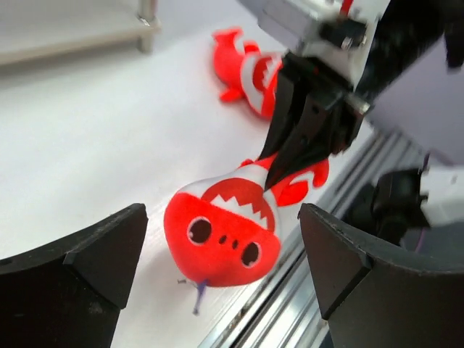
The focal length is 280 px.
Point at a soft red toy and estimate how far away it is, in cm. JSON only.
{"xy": [222, 228], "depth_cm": 24.3}
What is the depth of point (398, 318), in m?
0.064
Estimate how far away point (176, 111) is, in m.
0.489
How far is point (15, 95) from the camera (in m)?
0.409
